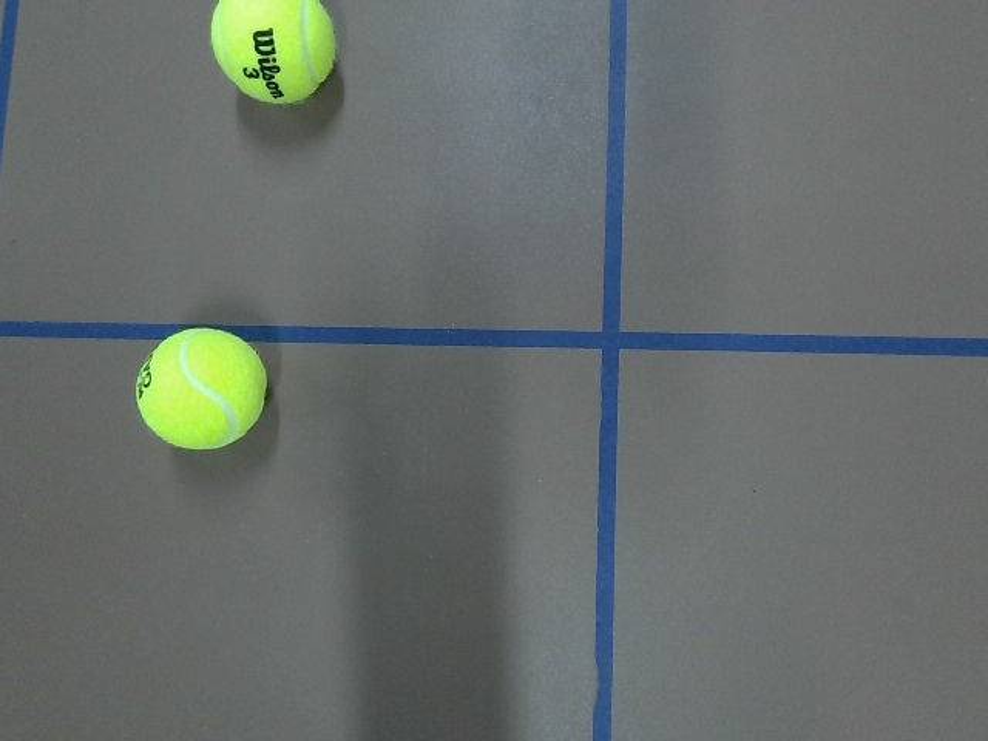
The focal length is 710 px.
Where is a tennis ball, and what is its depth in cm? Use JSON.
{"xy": [204, 378], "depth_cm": 37.3}
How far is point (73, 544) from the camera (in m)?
0.436
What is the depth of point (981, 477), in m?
0.391
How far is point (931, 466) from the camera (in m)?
0.394
